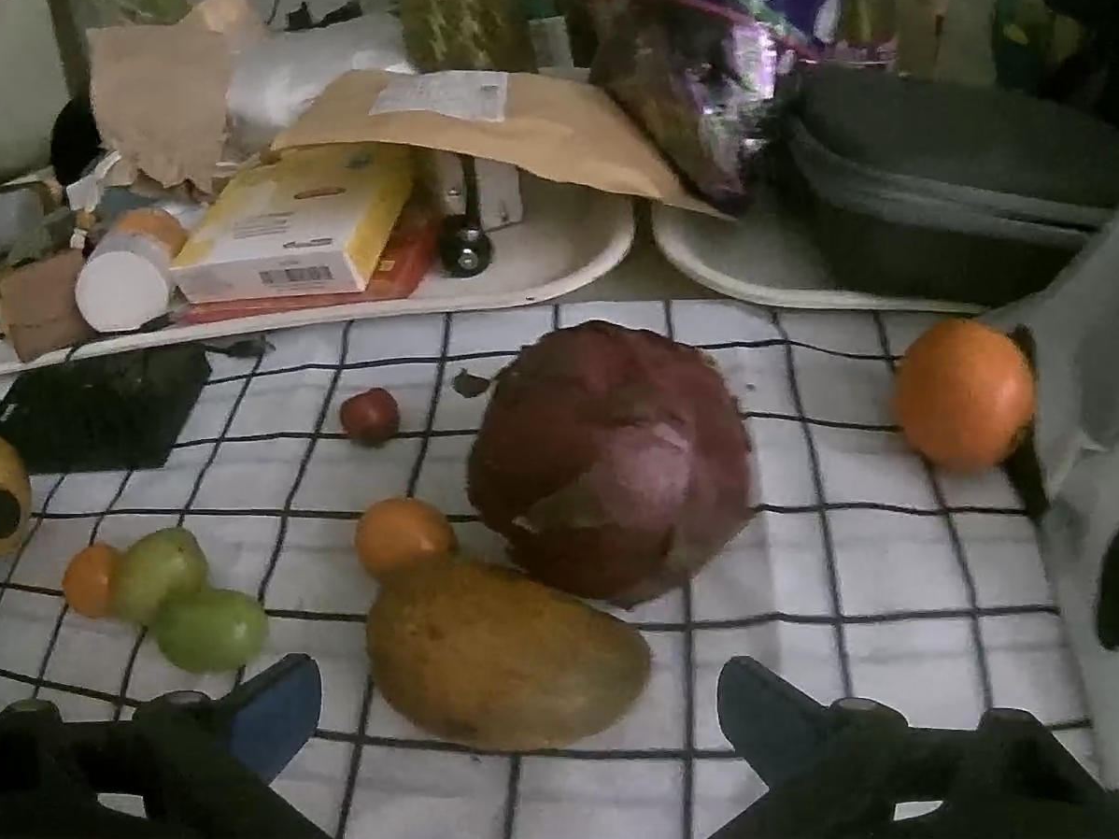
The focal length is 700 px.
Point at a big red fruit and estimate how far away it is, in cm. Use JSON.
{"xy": [615, 462], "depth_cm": 15.9}
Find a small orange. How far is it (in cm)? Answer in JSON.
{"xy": [404, 537], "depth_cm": 20.6}
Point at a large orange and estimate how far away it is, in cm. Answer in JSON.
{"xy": [965, 397], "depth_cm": 18.8}
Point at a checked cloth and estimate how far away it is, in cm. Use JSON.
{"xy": [811, 593], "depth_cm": 19.5}
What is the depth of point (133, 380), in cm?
29.9
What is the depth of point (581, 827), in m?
0.166
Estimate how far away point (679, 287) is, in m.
0.286
